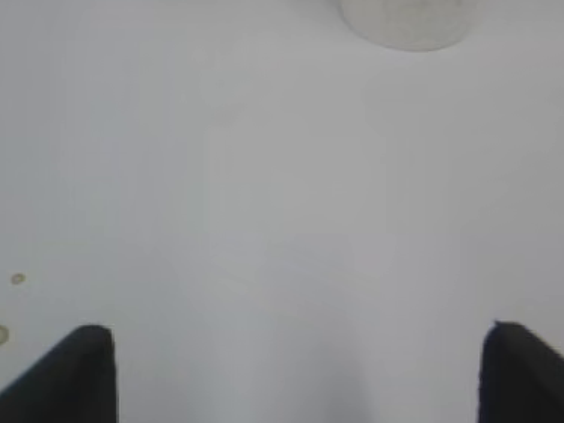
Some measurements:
Prompt: is the camera less than 0.47 metres away from the surface at [343, 146]
(Y/N)
Response: Y

Prompt: Let me know the depth of the surface at [245, 316].
Response: 0.204 metres

Prompt: depth of the surface at [321, 167]
Response: 0.239 metres

Prompt: Say whether the surface at [296, 321] is located less than 0.1 metres from the camera that shot this. (Y/N)
Response: N

Prompt: How far does the camera sit from the surface at [98, 91]?
Response: 0.256 metres

Prompt: Is the separation between the surface at [285, 17] and the camera under 0.2 metres? (Y/N)
Response: N

Prompt: The surface at [344, 50] — depth?
Response: 0.277 metres

Prompt: how far the surface at [343, 146] from the surface at [285, 17]
Response: 0.071 metres

